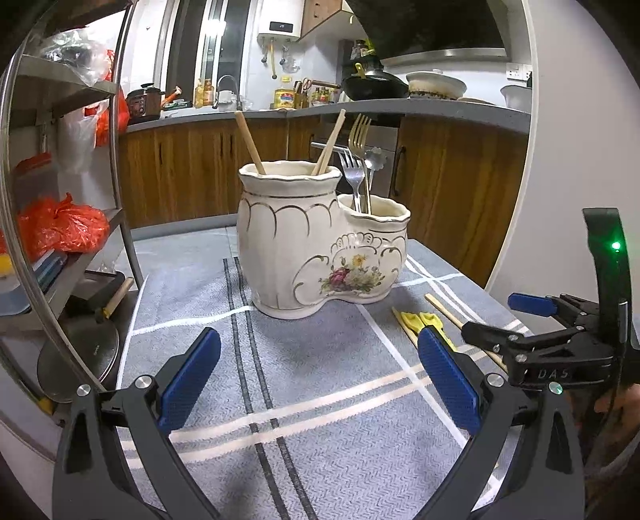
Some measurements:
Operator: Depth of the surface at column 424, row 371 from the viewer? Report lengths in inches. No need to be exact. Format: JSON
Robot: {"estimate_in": 7}
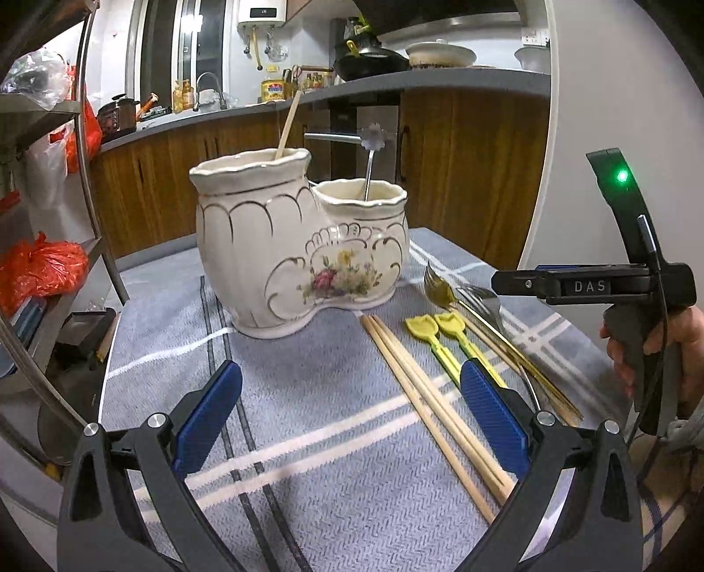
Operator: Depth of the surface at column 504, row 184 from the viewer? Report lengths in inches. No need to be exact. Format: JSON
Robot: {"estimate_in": 16}
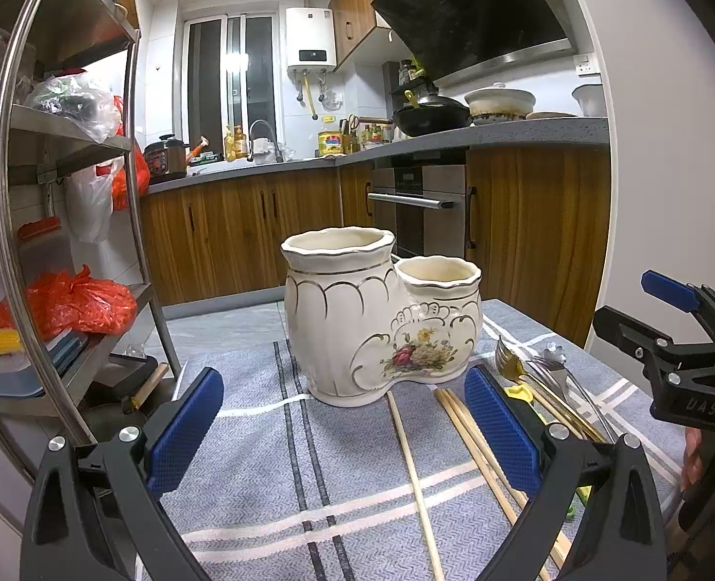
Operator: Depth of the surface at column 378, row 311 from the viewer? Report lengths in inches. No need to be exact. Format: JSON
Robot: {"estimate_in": 8}
